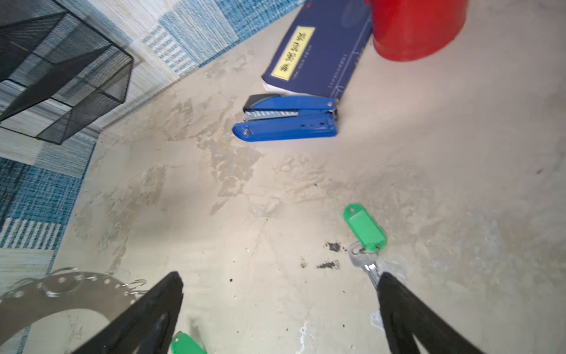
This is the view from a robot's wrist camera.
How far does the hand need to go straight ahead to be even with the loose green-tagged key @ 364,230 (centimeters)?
8.7
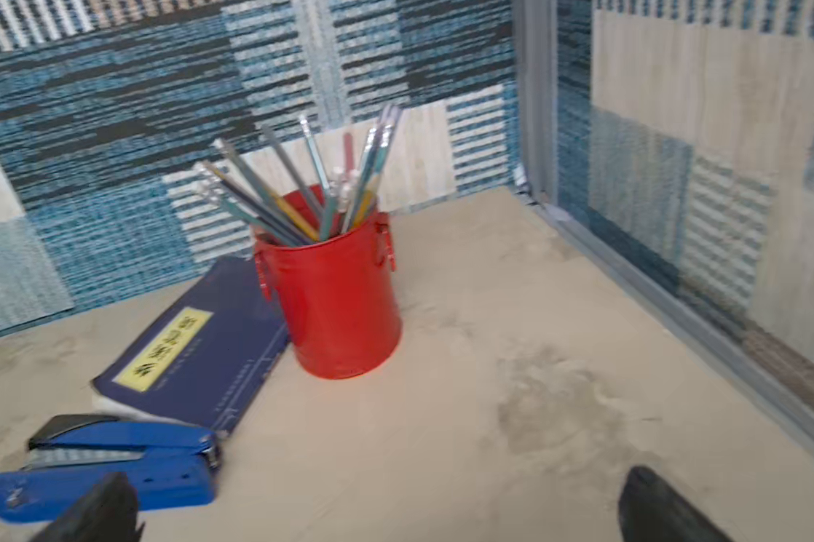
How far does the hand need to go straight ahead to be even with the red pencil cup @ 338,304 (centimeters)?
22.9
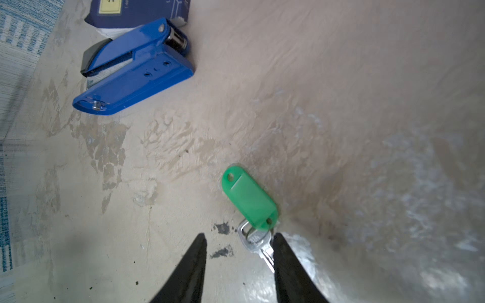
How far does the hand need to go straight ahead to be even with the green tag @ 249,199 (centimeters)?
2.7
